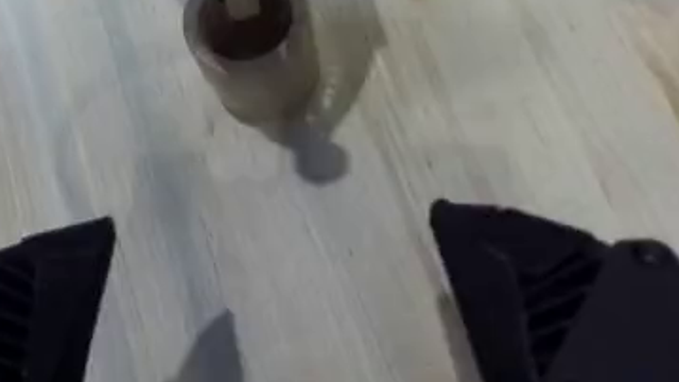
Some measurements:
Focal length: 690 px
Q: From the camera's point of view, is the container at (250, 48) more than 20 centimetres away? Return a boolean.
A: true
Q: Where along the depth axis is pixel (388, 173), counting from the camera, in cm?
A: Roughly 34.2 centimetres from the viewpoint.
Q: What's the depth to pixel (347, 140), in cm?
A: Close to 34.7 centimetres.
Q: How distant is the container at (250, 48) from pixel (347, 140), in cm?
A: Just about 7.0 centimetres.
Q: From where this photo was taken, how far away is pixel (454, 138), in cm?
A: It's 34.5 centimetres away.
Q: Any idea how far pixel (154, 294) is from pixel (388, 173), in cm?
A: Estimated: 12.9 centimetres.
